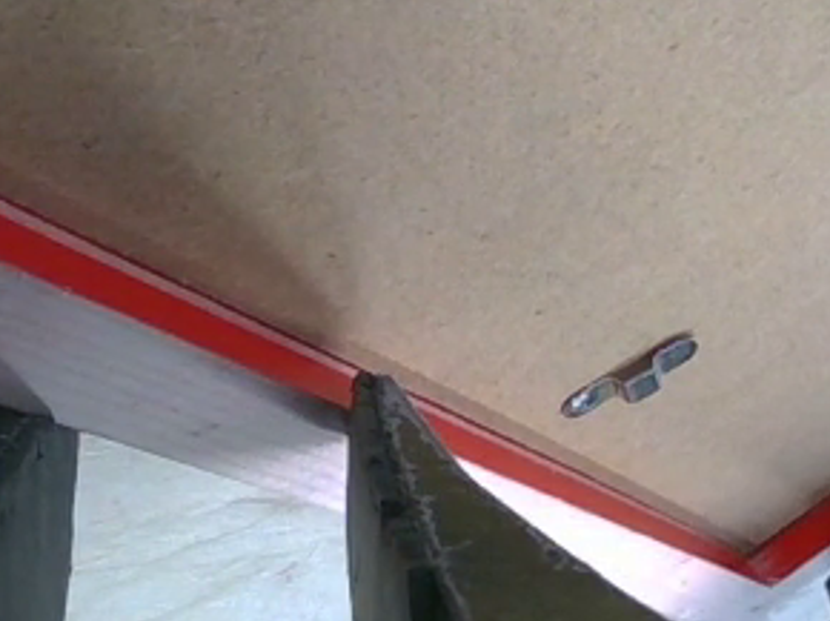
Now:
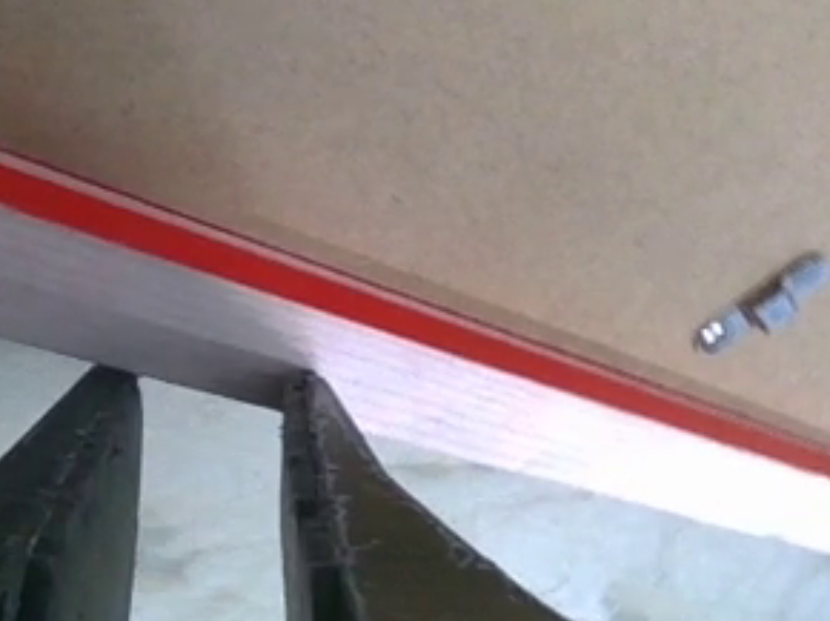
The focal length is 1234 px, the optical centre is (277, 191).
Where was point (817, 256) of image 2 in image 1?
[688, 335]
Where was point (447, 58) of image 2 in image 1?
[414, 114]
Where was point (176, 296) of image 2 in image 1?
[97, 330]
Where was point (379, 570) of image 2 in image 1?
on the gripper
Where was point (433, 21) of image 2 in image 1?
[411, 76]
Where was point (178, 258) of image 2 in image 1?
[109, 293]
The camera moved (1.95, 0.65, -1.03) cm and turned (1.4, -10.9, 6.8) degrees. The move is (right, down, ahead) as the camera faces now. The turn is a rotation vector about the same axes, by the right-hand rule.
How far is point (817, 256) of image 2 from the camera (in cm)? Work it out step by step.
Same point in image 1: (688, 335)
Lens distortion: small
Corrected for the turn = (688, 335) rotated by (-1.4, 10.9, -6.8) degrees = (989, 311)
Shift in x = 989 - 817 = 172 px
Pixels from centre = 989 - 277 = 712 px
Depth = (focal length × move right - pixels from centre × move ahead) / shift = (1234 × 1.95 - 712 × (-1.03)) / 172 = (2406.3 - (-733.36)) / 172 = 3139.66 / 172 = 18.3 cm
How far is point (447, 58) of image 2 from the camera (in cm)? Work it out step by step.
Same point in image 1: (414, 114)
Lens distortion: small
Corrected for the turn = (414, 114) rotated by (-1.4, 10.9, -6.8) degrees = (650, 111)
Shift in x = 650 - 447 = 203 px
Pixels from centre = 650 - 277 = 373 px
Depth = (focal length × move right - pixels from centre × move ahead) / shift = (1234 × 1.95 - 373 × (-1.03)) / 203 = (2406.3 - (-384.19)) / 203 = 2790.49 / 203 = 13.7 cm
